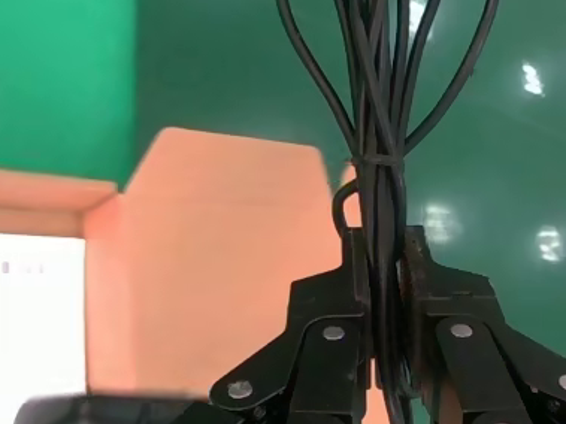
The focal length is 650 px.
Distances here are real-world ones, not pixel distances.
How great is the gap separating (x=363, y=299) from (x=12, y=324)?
32.1cm

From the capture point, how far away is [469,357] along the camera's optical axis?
0.336 ft

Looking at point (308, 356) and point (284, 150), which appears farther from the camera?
point (284, 150)

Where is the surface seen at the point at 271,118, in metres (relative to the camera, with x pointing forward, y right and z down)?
(0.577, -0.009, -0.081)

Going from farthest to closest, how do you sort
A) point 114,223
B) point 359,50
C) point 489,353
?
point 114,223 → point 359,50 → point 489,353

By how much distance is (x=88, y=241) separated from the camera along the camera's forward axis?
0.428 metres

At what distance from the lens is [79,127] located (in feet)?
1.505

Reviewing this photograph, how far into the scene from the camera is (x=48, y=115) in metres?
0.446

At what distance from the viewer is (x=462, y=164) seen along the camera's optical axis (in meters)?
1.657

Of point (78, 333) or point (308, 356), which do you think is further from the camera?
point (78, 333)

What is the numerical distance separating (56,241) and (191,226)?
85mm

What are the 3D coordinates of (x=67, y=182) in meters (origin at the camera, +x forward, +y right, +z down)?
(0.397, -0.126, -0.017)

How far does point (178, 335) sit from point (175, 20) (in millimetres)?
264

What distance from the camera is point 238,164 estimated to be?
45.0 cm

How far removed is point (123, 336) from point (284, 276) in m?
0.118

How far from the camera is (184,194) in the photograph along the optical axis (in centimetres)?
42.3

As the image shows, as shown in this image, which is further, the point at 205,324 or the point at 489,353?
the point at 205,324

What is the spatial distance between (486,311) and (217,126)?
43.7 centimetres

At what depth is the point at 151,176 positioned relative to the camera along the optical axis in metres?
0.413

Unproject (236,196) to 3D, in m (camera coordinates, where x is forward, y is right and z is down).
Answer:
(0.444, -0.030, -0.010)

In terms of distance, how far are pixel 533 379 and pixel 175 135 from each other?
1.164 ft

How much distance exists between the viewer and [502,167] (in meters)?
1.764

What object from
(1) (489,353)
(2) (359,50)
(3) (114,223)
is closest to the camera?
(1) (489,353)
